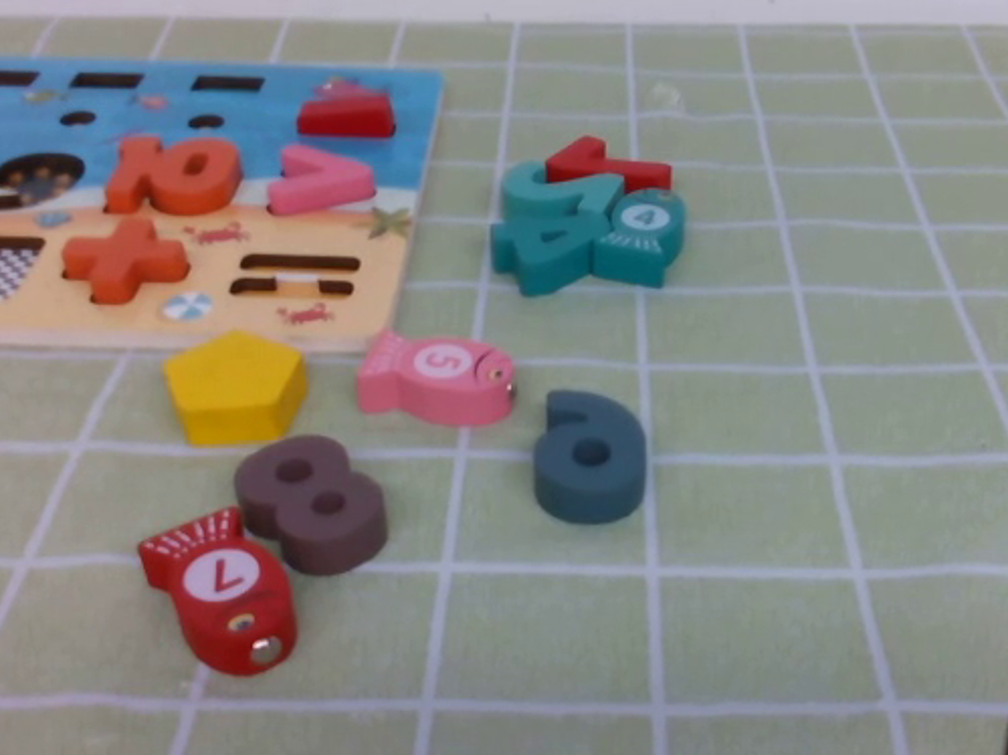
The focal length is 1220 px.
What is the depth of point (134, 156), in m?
0.48
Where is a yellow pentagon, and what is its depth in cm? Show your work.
Location: (235, 384)
Opposite edges: (173, 408), (305, 371)
Size in pixels = √((305 - 173)² + (408 - 371)²) = 137 px
Actual size ≈ 4.2 cm
Distance = focal length × actual size / size in pixels = 1220 × 4.2 / 137 = 37.4 cm
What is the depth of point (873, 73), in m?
0.61
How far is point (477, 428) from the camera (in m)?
0.40
